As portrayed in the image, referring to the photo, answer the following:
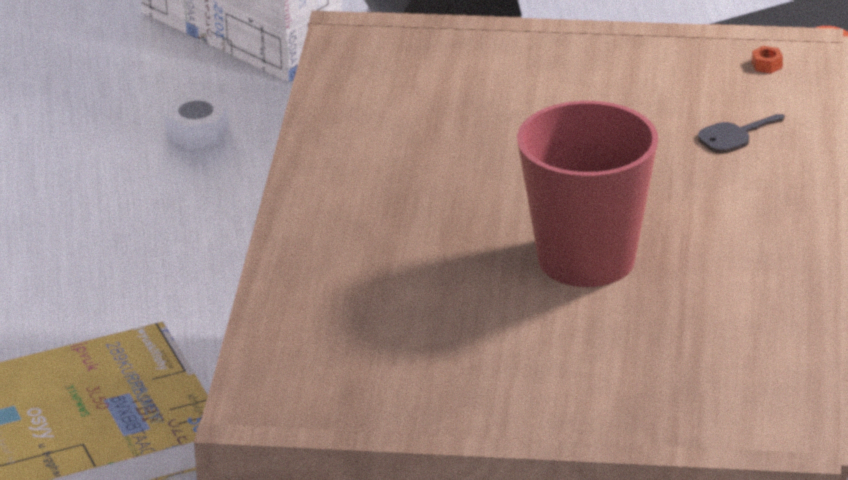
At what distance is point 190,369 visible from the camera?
2.017 metres

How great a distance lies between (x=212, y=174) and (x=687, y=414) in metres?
0.705

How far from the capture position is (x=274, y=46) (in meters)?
2.334

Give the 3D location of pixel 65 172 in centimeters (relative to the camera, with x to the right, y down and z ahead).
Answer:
(-24.7, -4.6, 224.9)

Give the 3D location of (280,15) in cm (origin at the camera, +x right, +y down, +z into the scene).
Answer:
(-10.2, -15.9, 231.3)

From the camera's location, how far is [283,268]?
172.0 centimetres

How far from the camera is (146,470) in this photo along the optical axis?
195.6cm

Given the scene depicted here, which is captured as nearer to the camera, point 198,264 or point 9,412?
point 9,412

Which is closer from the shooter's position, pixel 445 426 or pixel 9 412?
pixel 445 426

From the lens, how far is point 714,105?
184.6 centimetres

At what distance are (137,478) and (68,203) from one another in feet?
1.040

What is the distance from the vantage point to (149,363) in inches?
79.64

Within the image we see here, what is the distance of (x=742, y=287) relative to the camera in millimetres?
1696

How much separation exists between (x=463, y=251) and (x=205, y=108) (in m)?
0.592

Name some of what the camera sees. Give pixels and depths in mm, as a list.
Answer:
- key [732,134]: 1814 mm

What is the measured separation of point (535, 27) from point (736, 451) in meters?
0.419

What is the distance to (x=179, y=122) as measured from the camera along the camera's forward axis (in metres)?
2.261

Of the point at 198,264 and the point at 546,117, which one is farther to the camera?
the point at 198,264
